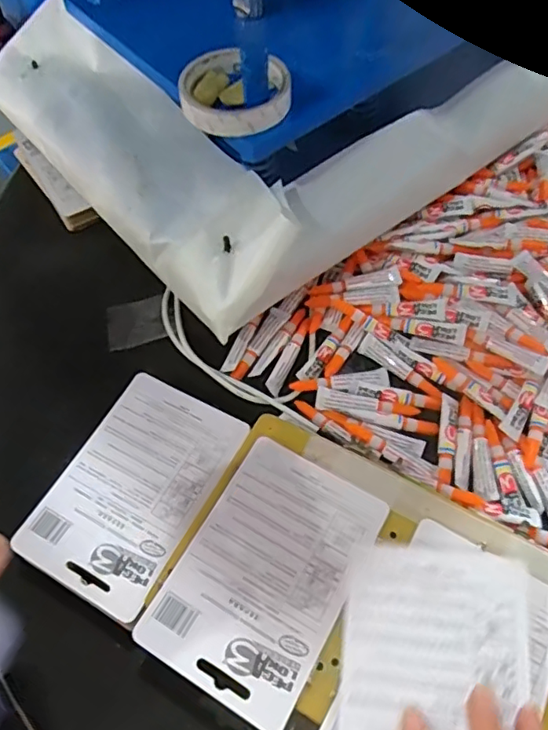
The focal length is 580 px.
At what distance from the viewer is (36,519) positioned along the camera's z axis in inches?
16.79

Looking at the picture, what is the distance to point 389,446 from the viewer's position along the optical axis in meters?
0.467

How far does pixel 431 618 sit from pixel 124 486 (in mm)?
237

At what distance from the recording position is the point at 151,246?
0.512 metres

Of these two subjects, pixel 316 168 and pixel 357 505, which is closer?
pixel 357 505

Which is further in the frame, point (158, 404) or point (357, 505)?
point (158, 404)

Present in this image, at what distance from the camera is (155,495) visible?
0.438m

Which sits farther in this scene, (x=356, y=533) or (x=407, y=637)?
(x=356, y=533)

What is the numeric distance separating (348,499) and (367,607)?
3.02 inches

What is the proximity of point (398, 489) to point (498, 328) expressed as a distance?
19.1 centimetres

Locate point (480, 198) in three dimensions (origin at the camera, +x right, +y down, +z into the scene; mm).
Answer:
(214, -172, 600)

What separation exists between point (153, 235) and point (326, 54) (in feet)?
0.769

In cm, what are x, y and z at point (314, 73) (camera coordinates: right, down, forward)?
(3.7, -26.4, 52.4)

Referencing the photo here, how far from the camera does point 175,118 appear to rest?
0.561m

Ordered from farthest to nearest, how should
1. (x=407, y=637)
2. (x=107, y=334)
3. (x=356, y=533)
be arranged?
(x=107, y=334), (x=356, y=533), (x=407, y=637)

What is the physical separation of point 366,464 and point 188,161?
0.318 meters

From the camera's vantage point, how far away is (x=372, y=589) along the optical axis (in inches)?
14.54

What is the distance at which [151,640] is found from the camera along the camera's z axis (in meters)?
0.372

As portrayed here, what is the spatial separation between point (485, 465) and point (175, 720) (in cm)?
29.2

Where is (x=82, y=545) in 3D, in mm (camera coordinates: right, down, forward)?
(-138, 130, 416)

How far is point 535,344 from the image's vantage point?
0.505 m

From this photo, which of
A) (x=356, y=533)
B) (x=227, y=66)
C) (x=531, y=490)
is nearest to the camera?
(x=356, y=533)

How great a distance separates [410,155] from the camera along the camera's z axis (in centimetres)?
53.8
